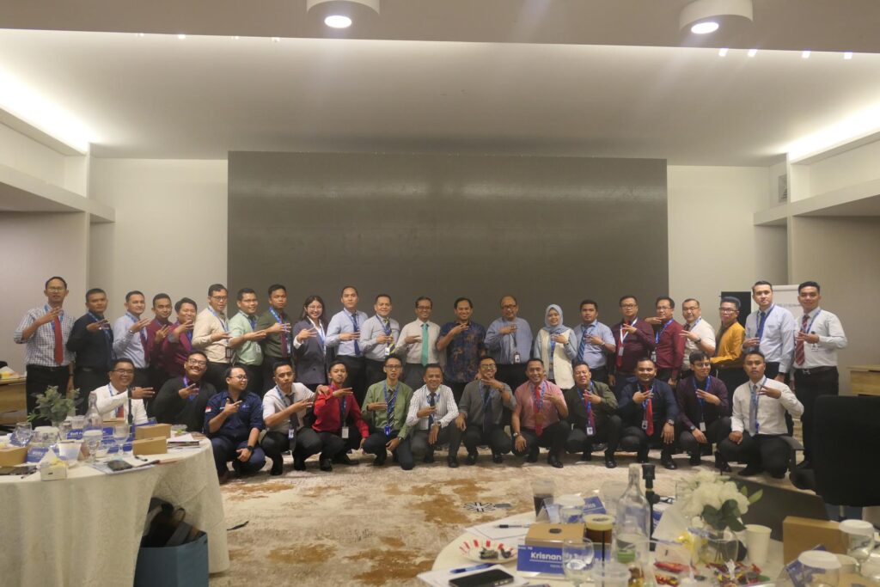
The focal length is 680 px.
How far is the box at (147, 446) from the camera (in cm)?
364.5
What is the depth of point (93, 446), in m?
3.358
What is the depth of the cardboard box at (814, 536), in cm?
196.5
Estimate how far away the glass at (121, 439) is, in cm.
360.0
